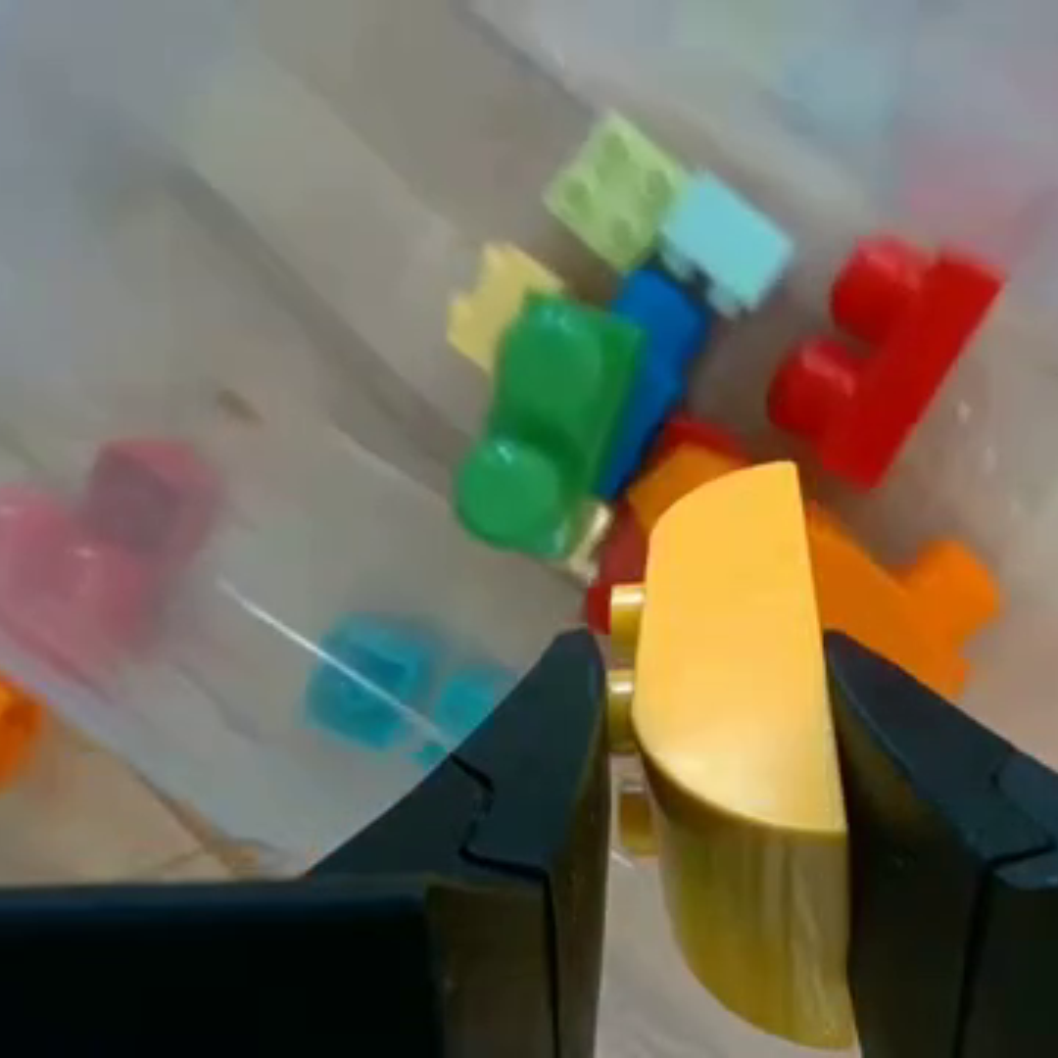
To group a napkin with the red block at (912, 298), which side of the photo, right or left, should it be placed on?
Options: left | right
right
Making a two-panel strip of the rounded yellow plastic block at (736, 745) and the red block at (912, 298) arranged as they are in the photo, which panel goes on the left, the rounded yellow plastic block at (736, 745) or the red block at (912, 298)?
Options: the red block | the rounded yellow plastic block
the rounded yellow plastic block
Trimming the image upward from its lower edge, which of the rounded yellow plastic block at (736, 745) or the blue block at (656, 307) is the last to be trimmed off?
Options: the blue block | the rounded yellow plastic block
the blue block
